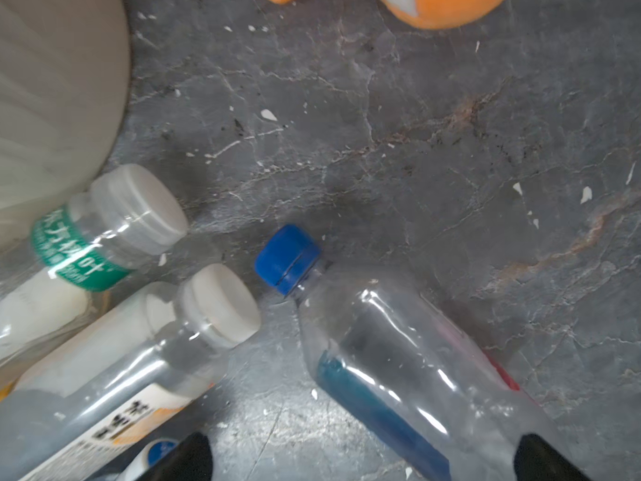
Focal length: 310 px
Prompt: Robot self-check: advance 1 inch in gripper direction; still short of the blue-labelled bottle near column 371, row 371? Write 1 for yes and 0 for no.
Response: 1

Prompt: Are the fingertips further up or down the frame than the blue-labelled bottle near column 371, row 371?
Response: down

